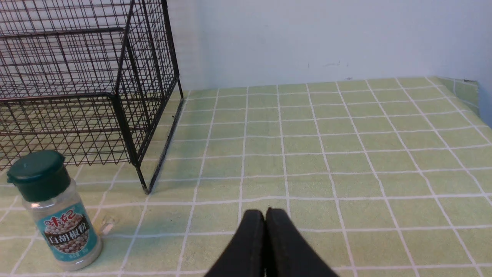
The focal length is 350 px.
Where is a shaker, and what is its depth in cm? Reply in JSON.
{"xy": [57, 211], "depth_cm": 26.9}
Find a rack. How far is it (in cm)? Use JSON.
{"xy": [88, 84], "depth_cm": 57.0}
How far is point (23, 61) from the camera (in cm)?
54.9
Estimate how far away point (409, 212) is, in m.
0.33
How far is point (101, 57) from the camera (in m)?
0.54
